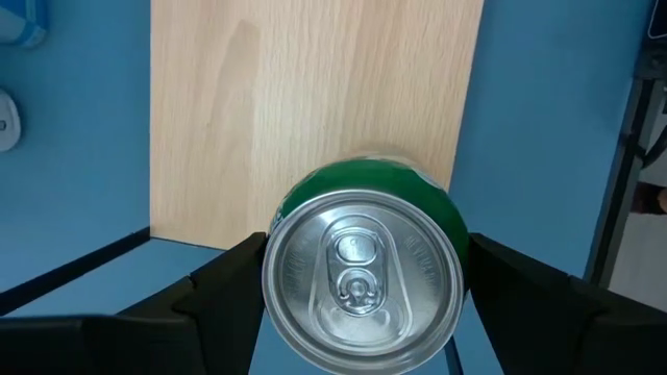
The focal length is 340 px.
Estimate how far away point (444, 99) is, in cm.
18.6
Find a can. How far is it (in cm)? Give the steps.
Position in the image: (367, 256)
Edge pixels: (264, 261), (464, 268)
Size in the image = sqrt((464 - 264)^2 + (268 - 261)^2) = 200 px
Physical size ≈ 5.1 cm
Depth = focal length * physical size / size in the image = 340 * 5.1 / 200 = 8.7 cm
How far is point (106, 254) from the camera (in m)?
0.207
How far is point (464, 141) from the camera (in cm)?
23.5
